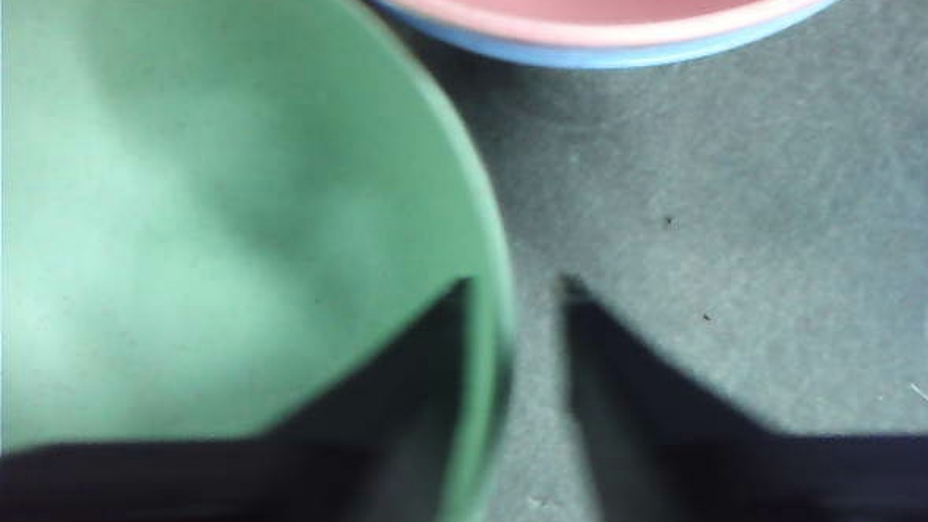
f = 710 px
Should the green bowl seen at (207,202) go left or right if it is to be horizontally centred in this photo? Answer: right
With a forward move of 0.047 meters, do the fingertips end up beyond where they'd be level with the green bowl seen at (207,202)? Reply YES or NO. Answer: NO
